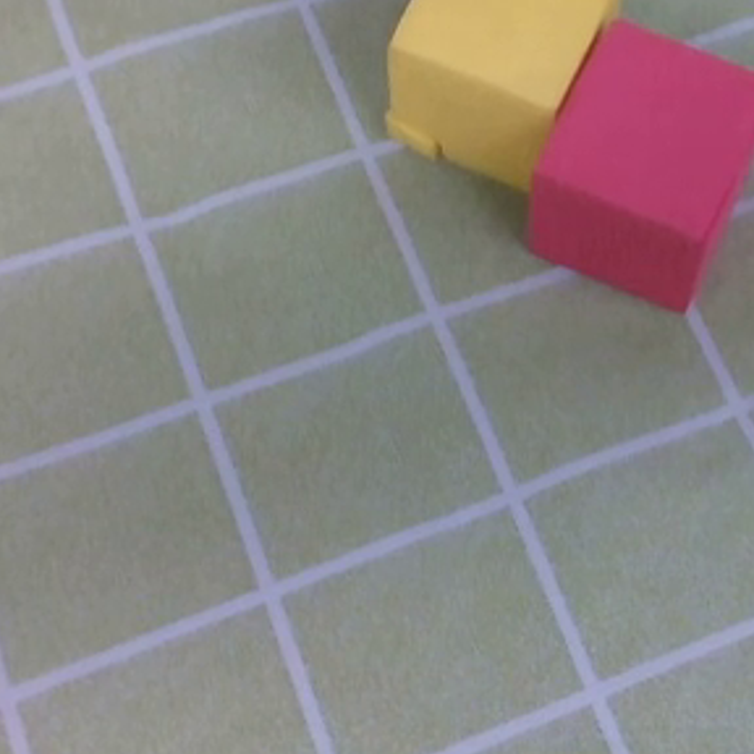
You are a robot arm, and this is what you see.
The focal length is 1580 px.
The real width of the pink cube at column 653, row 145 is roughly 1.5 inches.
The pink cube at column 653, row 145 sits 11.9 inches from the camera.
